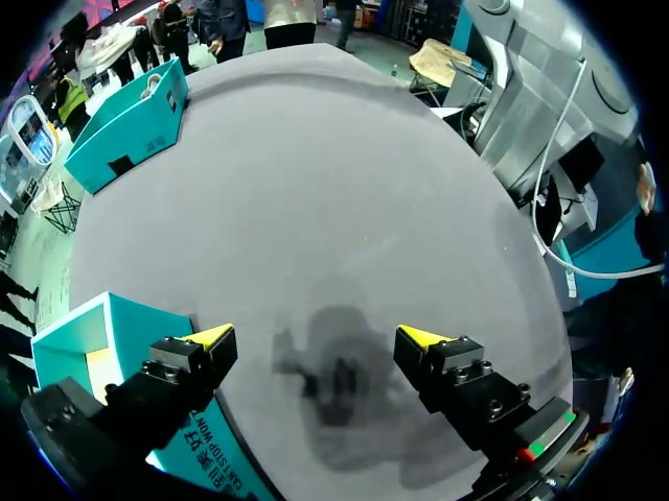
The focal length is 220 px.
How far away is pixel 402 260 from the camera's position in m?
0.28

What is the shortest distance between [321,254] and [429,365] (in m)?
0.21

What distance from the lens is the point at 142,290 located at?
24.5 centimetres

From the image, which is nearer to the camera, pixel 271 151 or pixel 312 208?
pixel 312 208

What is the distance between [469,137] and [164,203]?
41.54 inches

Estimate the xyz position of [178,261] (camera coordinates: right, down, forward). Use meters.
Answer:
(-0.213, 0.016, 0.266)

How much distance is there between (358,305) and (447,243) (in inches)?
6.46

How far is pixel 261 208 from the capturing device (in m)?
0.30

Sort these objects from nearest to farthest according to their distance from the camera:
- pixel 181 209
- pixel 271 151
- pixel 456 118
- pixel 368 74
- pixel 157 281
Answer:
pixel 157 281 < pixel 181 209 < pixel 271 151 < pixel 368 74 < pixel 456 118

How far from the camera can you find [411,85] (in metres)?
1.76

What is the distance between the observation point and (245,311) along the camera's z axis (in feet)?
0.81

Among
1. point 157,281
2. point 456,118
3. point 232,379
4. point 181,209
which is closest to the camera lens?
point 232,379

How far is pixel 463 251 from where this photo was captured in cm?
28.8

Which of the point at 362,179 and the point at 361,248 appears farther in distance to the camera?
the point at 362,179

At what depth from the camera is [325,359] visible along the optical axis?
228 mm

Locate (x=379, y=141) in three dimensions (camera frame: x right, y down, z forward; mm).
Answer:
(100, -204, 371)

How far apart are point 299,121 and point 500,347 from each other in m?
0.53

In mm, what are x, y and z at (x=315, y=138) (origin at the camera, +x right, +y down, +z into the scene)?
(-21, -204, 366)

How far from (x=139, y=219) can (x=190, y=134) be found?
229 millimetres

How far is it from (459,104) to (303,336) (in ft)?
4.57

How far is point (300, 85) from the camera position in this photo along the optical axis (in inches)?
18.29

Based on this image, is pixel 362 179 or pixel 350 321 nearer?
pixel 350 321

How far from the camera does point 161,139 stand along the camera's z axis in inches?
13.15
